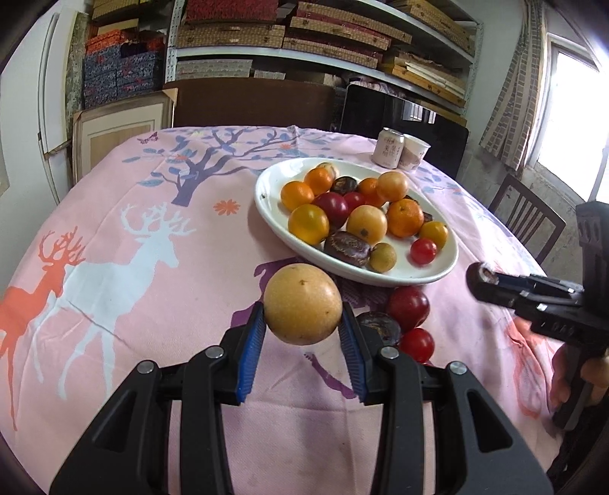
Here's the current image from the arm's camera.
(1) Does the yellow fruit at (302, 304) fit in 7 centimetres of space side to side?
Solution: Yes.
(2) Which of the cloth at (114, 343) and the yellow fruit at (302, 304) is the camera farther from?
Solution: Probably the cloth.
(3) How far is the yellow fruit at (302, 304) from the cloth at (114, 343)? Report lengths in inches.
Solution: About 5.7 inches apart.
